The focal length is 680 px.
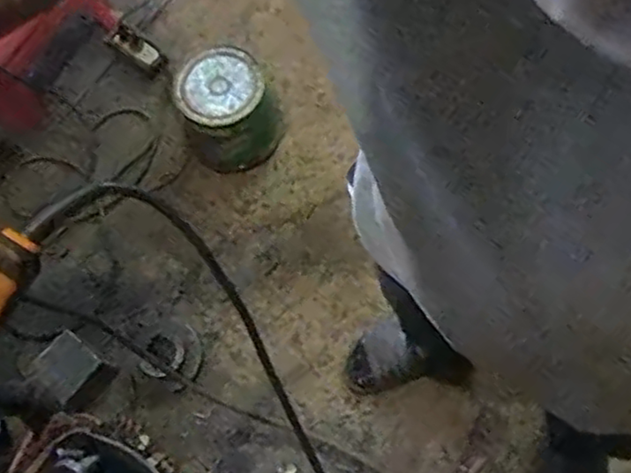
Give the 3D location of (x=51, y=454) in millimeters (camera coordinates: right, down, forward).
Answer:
(-407, 336, 1028)

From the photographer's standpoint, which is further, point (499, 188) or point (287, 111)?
point (287, 111)

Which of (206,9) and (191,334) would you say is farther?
(206,9)

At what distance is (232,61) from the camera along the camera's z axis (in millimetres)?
1269

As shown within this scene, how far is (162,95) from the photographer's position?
1.46 m

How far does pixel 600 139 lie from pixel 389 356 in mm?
992

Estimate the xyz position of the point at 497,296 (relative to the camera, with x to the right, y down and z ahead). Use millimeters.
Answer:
(79, 26, 299)

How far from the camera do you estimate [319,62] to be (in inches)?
59.16

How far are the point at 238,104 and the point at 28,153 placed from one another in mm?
475

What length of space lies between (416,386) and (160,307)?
50.3 centimetres

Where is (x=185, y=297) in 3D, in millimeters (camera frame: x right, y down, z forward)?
(-250, 118, 1298)

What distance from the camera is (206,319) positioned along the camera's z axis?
1.28m

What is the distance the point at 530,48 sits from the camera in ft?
0.78

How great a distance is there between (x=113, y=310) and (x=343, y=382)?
0.45 m

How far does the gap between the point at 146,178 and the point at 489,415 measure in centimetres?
80.9

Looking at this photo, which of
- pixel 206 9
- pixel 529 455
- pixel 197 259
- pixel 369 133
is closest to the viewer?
pixel 369 133

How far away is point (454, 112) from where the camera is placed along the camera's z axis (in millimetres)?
258

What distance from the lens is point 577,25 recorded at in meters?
0.18

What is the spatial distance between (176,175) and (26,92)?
344 mm

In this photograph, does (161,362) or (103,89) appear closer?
(161,362)

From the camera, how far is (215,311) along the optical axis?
1.29 meters

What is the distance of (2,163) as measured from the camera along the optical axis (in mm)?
1419

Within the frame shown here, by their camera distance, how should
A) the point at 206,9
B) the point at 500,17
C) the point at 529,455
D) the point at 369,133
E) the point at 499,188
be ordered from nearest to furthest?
the point at 500,17, the point at 499,188, the point at 369,133, the point at 529,455, the point at 206,9
